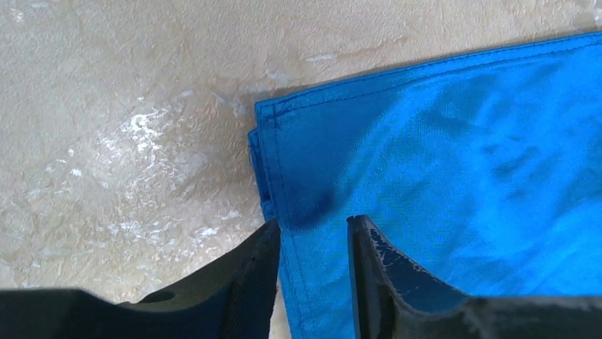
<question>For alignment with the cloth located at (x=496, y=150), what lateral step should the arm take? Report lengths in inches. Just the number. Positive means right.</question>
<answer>3</answer>
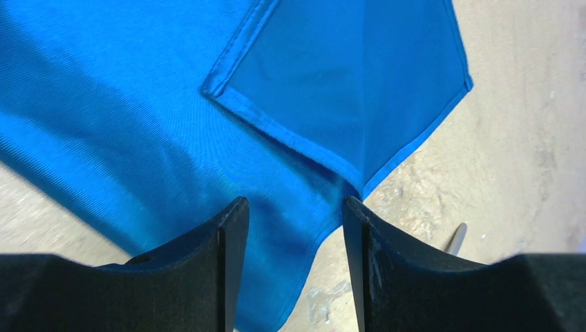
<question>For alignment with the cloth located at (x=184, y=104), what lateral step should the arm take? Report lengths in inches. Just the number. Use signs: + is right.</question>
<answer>-2</answer>
